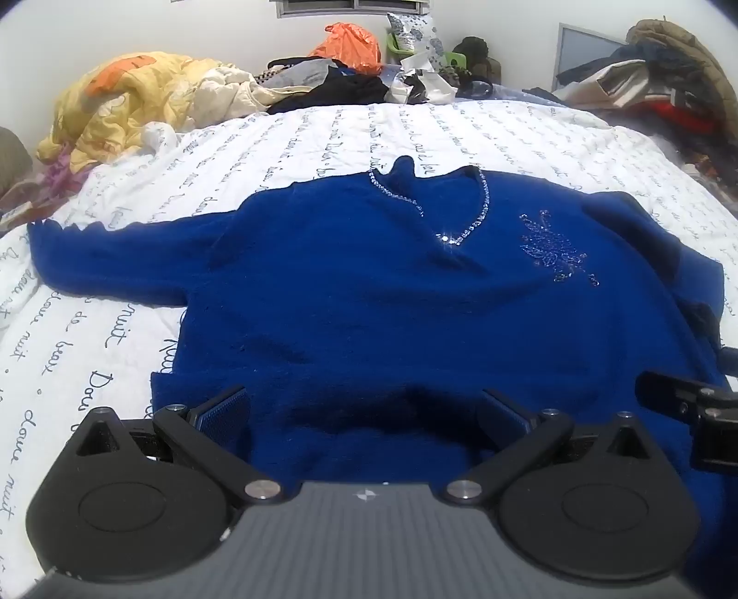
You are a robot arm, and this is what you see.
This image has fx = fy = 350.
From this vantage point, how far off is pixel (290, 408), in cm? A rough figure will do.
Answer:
17 cm
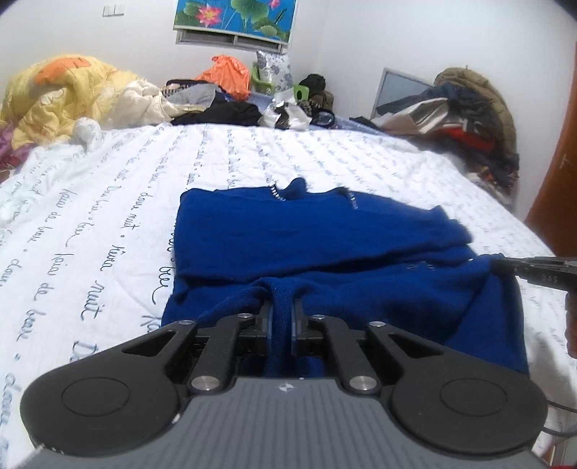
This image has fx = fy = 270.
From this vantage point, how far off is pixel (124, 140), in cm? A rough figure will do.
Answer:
50 cm
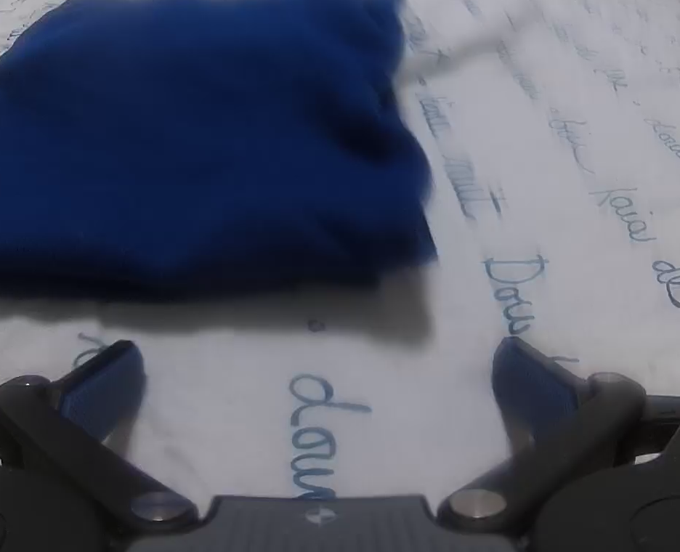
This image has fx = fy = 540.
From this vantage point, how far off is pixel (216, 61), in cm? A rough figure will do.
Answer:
22 cm
